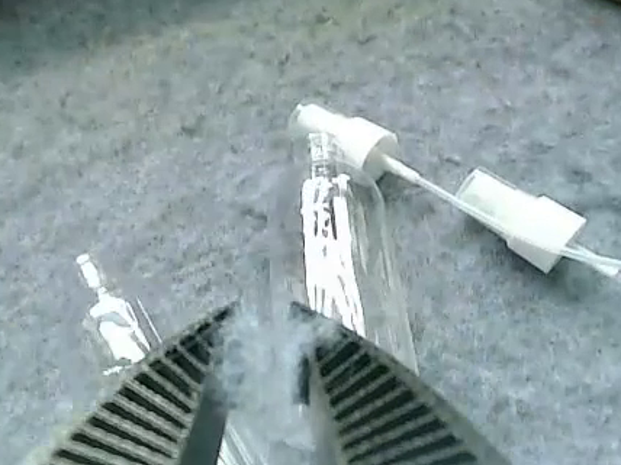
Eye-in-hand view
**From the camera, how far is the surface at column 184, row 264, in centimeters?**
Close to 24.7 centimetres.

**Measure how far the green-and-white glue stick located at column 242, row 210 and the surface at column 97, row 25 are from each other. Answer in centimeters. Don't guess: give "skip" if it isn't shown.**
skip

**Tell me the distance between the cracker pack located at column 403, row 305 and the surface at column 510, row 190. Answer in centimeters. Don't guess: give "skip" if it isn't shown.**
skip

**Figure out whether the surface at column 10, row 287 or the uncapped bottle located at column 116, row 323 is nearer the camera. Don't guess: give "skip" if it isn't shown.**
The uncapped bottle located at column 116, row 323.

**Estimate how far from the lens the surface at column 93, row 238 is. Answer in centimeters.**
The camera is 25.7 centimetres from the surface at column 93, row 238.

